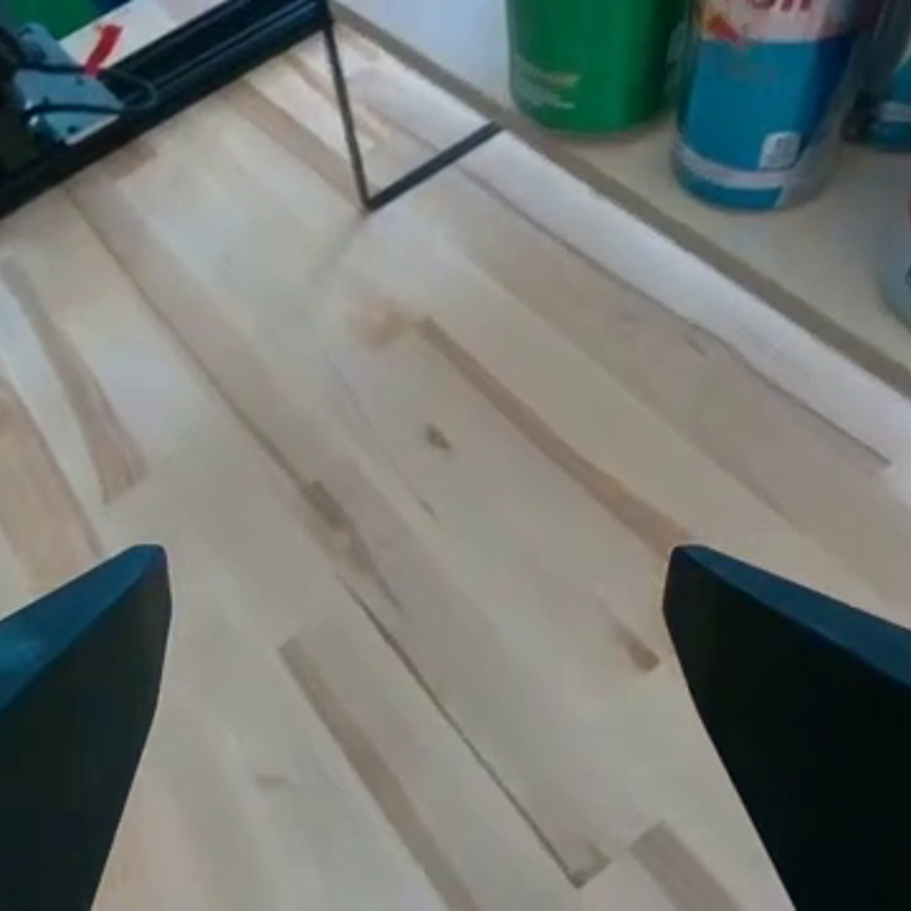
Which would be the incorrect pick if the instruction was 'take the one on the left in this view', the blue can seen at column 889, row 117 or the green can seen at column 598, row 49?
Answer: The blue can.
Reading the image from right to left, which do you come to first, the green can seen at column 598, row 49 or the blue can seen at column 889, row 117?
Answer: The blue can.
